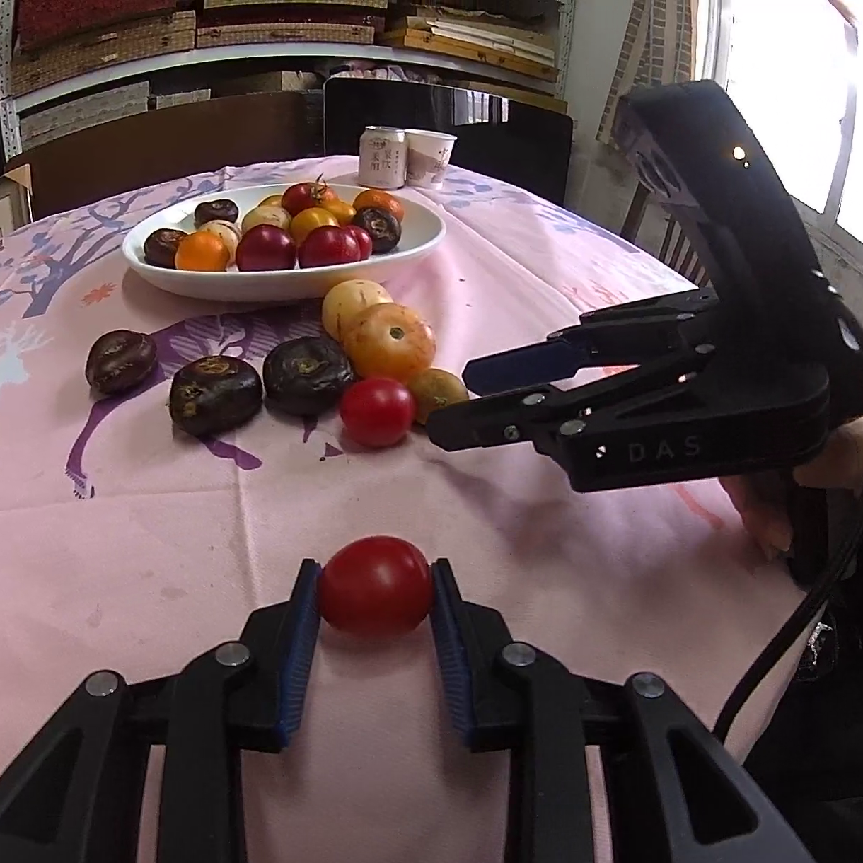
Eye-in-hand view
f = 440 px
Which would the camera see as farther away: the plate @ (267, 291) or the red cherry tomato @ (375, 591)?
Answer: plate
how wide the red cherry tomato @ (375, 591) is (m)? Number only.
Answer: 0.030
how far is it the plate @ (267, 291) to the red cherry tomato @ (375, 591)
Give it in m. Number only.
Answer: 0.188
